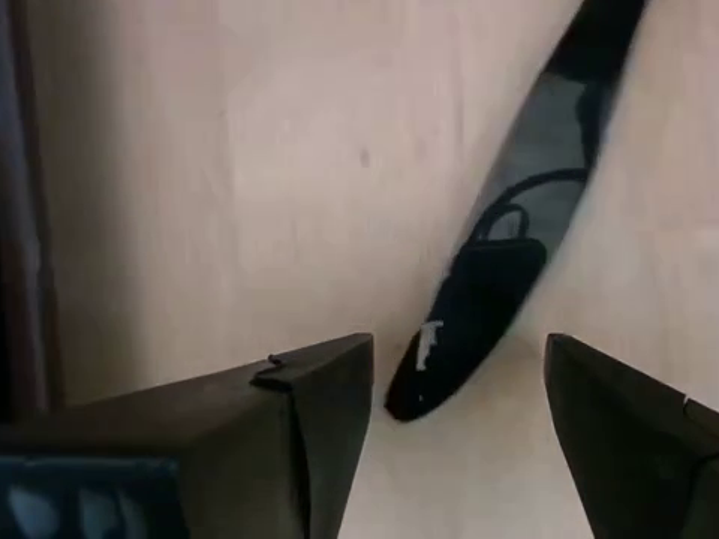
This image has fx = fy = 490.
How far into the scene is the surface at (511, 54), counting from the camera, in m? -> 0.111 m
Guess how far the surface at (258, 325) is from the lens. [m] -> 0.121 m
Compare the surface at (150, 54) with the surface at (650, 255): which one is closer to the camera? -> the surface at (650, 255)
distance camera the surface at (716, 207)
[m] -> 0.101 m
